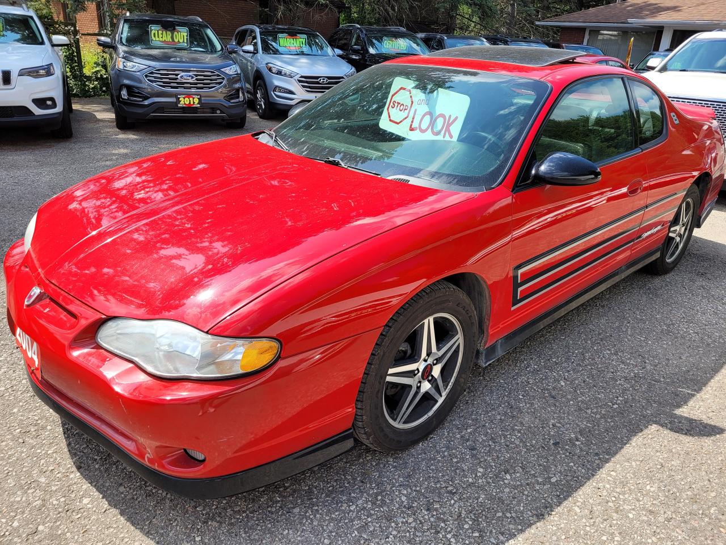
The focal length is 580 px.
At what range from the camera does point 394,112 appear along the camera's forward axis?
10.2 ft

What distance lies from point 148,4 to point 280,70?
41.0 feet

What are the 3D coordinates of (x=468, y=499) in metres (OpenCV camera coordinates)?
(0.41, 0.89, 2.29)

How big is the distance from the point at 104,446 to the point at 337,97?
7.82 ft

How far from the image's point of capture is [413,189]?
2535 millimetres

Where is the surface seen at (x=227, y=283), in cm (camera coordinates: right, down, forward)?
(-44, 3, 191)

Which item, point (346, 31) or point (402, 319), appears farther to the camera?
point (346, 31)

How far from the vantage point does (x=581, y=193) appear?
2990 millimetres

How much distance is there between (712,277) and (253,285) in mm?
4237

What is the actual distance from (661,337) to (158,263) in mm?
3103

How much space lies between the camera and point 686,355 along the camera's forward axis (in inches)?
137

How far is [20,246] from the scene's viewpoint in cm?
264

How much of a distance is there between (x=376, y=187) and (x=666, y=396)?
1.91m

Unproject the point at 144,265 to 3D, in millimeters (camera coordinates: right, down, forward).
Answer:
(-771, -25, 2049)

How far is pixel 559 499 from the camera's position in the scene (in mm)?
2311

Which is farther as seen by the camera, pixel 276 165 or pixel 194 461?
pixel 276 165

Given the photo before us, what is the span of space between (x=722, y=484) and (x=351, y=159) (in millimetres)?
2195

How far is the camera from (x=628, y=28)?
973 inches

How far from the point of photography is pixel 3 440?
244 cm

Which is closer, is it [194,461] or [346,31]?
[194,461]

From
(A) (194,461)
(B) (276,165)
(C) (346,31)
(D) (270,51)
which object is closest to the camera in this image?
(A) (194,461)

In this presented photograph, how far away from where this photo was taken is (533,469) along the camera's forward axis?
8.09 feet

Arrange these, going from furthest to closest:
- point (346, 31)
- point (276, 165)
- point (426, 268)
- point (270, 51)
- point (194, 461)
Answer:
point (346, 31)
point (270, 51)
point (276, 165)
point (426, 268)
point (194, 461)
